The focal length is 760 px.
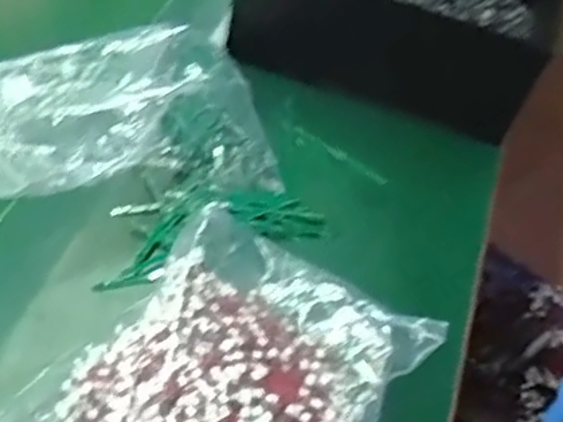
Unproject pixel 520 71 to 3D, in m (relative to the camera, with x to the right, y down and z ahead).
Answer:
(0.164, -0.094, 0.572)

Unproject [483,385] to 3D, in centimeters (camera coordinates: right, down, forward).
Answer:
(21.5, 19.3, 84.5)

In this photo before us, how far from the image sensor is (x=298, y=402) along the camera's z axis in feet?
1.210

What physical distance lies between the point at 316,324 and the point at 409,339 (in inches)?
1.91

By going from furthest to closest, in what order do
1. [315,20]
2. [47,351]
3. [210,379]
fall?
[315,20]
[47,351]
[210,379]

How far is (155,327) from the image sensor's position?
0.383 meters

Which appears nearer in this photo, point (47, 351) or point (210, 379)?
point (210, 379)

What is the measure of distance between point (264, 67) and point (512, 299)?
453 millimetres

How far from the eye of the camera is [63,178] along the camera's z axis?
436 millimetres

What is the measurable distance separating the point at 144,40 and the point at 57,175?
165 mm

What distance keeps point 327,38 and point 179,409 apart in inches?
14.30

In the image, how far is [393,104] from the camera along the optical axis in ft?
2.092

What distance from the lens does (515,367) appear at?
0.923 metres

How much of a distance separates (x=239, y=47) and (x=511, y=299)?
47.6cm

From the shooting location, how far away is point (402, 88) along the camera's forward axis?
2.056 feet

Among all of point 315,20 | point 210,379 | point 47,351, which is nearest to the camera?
point 210,379

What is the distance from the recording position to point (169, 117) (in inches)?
20.70

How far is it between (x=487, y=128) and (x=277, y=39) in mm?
176

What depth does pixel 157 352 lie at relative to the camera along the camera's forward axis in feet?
1.214

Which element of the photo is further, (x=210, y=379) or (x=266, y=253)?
(x=266, y=253)

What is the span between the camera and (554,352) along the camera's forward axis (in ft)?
3.134

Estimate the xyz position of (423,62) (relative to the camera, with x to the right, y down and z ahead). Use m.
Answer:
(0.103, -0.108, 0.606)
